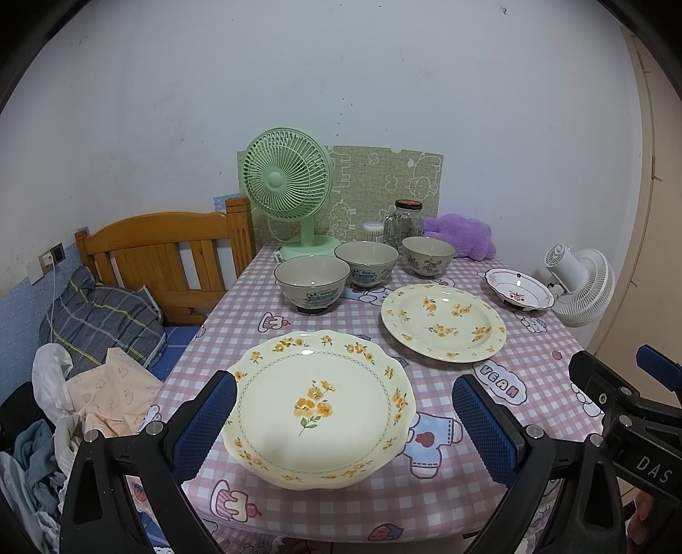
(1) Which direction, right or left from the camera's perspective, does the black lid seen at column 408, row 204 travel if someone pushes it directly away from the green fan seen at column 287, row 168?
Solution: Right.
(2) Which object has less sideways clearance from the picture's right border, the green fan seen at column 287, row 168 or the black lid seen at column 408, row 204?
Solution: The black lid.
